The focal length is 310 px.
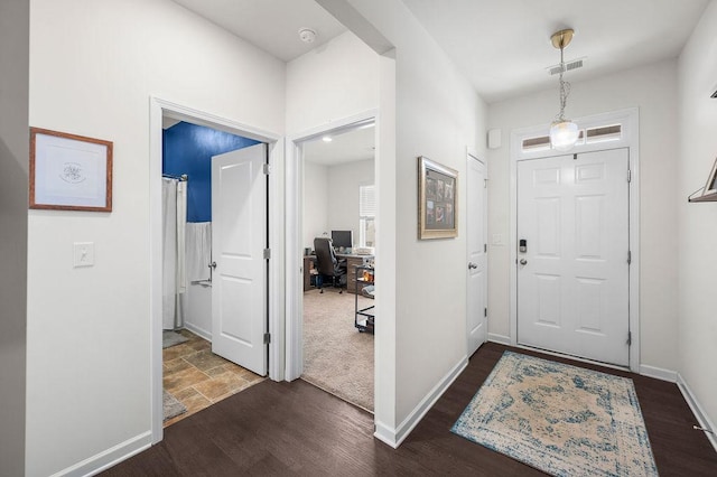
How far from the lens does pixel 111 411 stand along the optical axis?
1.73 meters

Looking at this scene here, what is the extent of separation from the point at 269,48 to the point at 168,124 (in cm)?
233

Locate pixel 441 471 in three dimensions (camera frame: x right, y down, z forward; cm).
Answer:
(45, 127, 168)

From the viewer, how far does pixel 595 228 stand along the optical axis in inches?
117

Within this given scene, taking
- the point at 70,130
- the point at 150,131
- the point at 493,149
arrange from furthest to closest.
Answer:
the point at 493,149 > the point at 150,131 > the point at 70,130

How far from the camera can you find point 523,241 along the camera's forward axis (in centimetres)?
336

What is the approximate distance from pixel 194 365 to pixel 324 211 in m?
4.93

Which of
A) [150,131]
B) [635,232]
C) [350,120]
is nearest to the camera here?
[150,131]

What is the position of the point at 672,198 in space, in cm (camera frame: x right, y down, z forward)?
(267, -34, 262)

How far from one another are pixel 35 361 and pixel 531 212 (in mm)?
3964

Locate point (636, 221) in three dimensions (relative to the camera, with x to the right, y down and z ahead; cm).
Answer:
(251, -16, 277)

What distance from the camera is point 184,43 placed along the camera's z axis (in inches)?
80.1

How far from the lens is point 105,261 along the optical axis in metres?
1.71

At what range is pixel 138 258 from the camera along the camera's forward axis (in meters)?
1.83

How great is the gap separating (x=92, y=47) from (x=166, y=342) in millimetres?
2941

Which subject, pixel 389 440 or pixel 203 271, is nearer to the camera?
pixel 389 440

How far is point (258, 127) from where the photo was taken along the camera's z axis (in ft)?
8.09

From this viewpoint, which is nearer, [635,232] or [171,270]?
[635,232]

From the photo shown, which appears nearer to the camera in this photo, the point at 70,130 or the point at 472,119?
the point at 70,130

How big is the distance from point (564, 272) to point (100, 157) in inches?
152

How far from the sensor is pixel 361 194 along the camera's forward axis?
6859mm

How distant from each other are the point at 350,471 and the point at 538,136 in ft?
11.2

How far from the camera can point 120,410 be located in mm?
1758
